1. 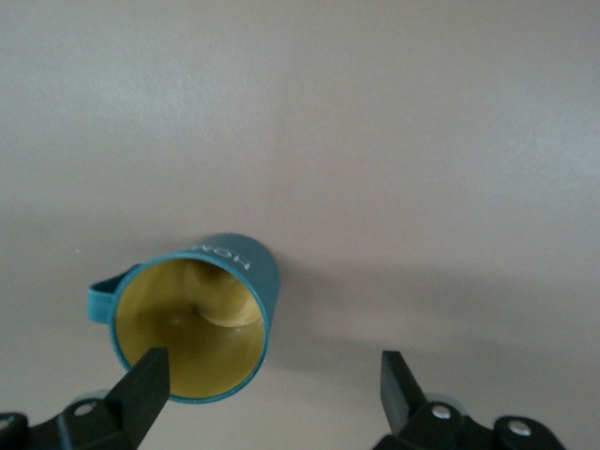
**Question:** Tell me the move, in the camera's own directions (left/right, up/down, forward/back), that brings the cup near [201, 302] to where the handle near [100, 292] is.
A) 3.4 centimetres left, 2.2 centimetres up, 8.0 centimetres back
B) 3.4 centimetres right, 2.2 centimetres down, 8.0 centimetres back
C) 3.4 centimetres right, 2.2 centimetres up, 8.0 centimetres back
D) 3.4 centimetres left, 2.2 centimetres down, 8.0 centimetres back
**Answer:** A

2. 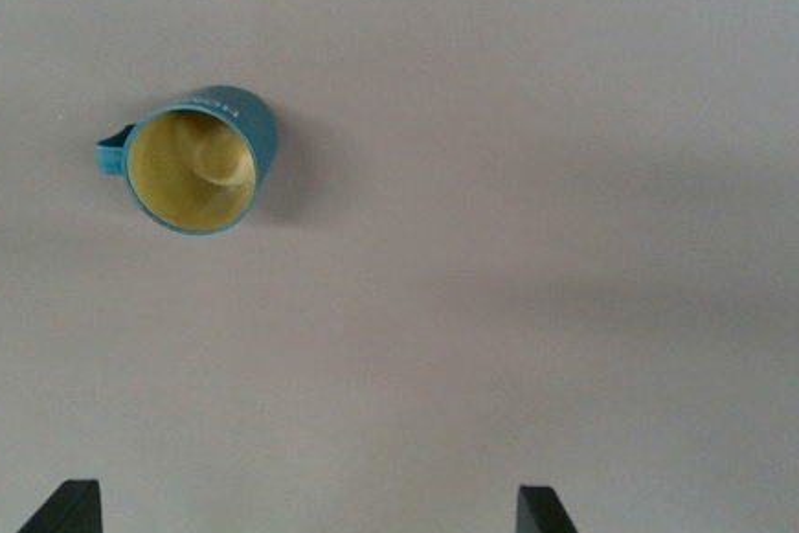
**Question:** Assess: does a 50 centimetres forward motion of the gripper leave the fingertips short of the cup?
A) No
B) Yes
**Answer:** A

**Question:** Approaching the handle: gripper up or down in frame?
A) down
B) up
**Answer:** B

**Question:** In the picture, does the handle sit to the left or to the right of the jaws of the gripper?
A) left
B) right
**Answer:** A

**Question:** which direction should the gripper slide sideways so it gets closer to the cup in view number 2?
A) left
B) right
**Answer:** A

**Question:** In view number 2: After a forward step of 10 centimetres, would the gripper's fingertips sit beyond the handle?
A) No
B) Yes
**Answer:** A

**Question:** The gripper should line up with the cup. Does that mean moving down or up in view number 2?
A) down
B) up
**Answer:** B

